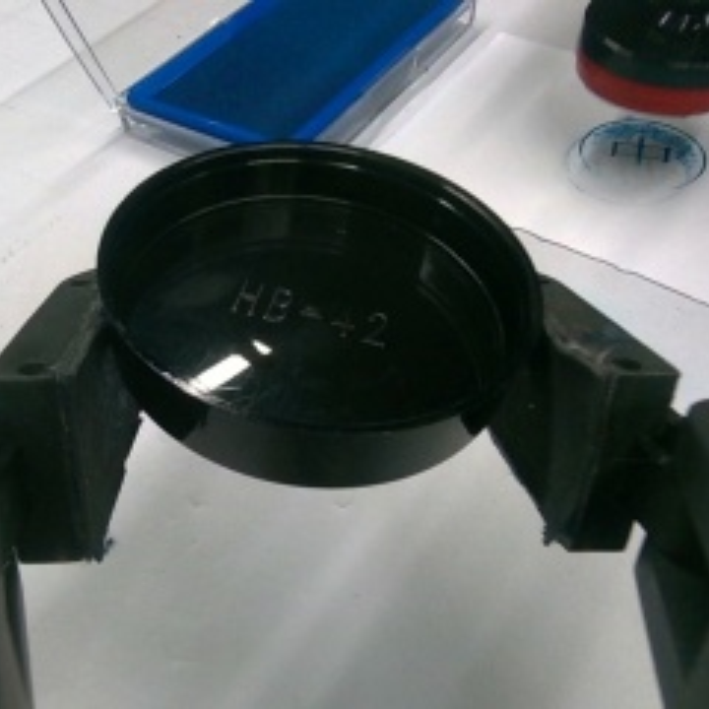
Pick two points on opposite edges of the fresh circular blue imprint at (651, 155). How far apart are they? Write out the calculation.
Actual size ≈ 4.3 cm
Endpoints: (571, 162), (704, 151)
Size in the image = √((704 − 571)² + (162 − 151)²) = 133 px
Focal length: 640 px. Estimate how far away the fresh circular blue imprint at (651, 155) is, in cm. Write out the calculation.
Distance = focal length × actual size / size in the image = 640 × 4.3 / 133 = 20.7 cm
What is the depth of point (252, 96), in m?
0.24
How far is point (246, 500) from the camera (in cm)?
15.8
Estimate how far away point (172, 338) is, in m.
0.10
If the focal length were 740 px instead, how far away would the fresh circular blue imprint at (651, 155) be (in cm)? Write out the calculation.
Distance = focal length × actual size / size in the image = 740 × 4.3 / 133 = 23.9 cm
